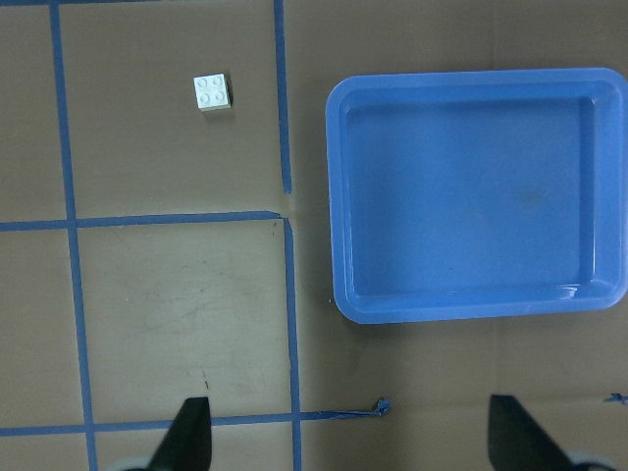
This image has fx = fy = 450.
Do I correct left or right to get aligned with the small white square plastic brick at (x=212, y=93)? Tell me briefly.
The small white square plastic brick at (x=212, y=93) lies to the gripper's left.

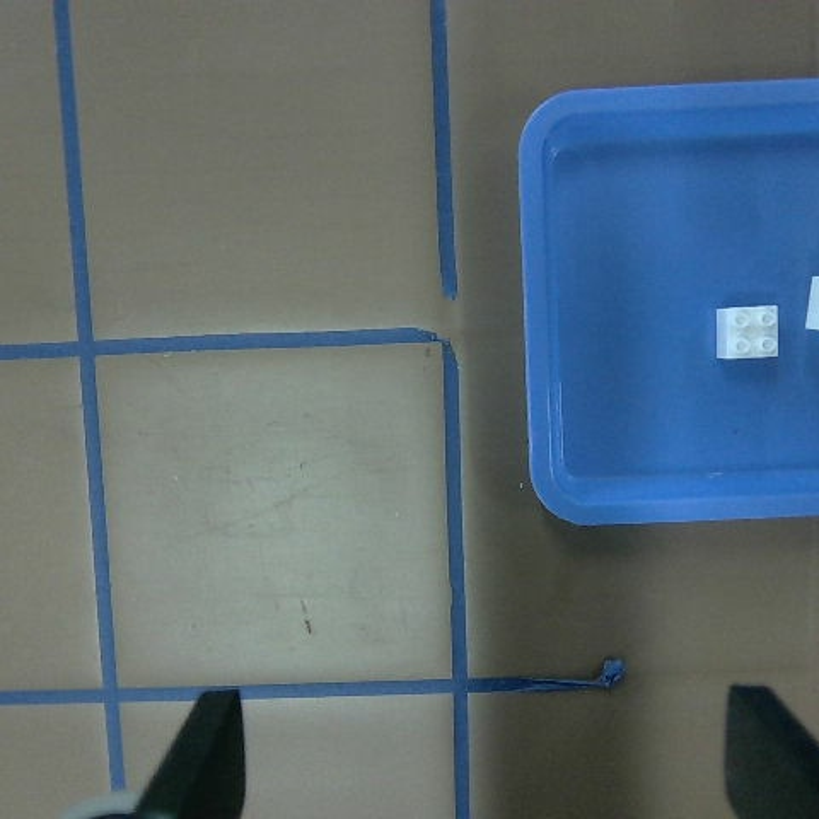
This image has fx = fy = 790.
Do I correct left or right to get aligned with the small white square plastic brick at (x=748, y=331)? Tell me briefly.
The small white square plastic brick at (x=748, y=331) lies to the gripper's right.

